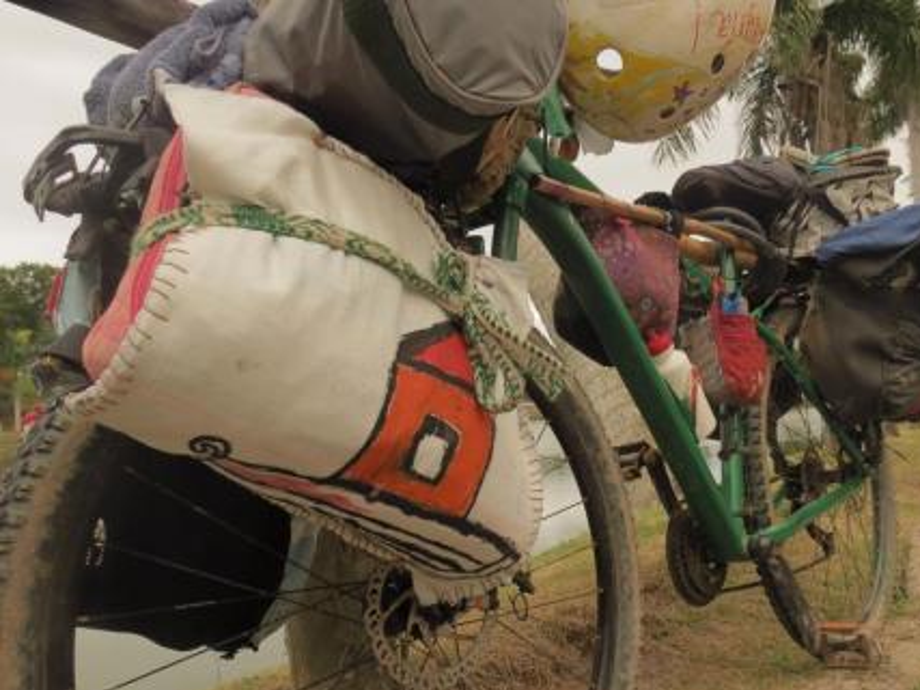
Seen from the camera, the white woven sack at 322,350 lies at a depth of 107 cm.
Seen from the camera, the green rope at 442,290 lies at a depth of 120 cm.
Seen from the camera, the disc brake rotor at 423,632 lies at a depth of 143 cm.
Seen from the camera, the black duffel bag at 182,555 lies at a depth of 136 cm.
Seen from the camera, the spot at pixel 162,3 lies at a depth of 157 cm.
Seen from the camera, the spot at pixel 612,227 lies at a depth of 170 cm.
